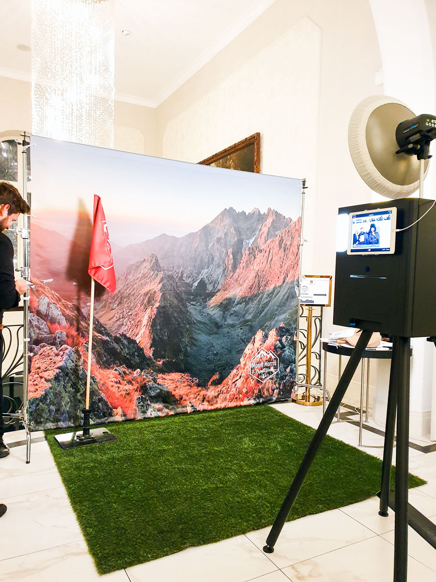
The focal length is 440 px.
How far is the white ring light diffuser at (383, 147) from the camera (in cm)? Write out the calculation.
Opposite edges: (378, 95), (387, 198)
Real span ≈ 34.8 cm
Apparent span = √((387 - 378)² + (198 - 95)²) = 103 px
Depth = focal length · real span / apparent span = 440 · 34.8 / 103 = 148.7 cm
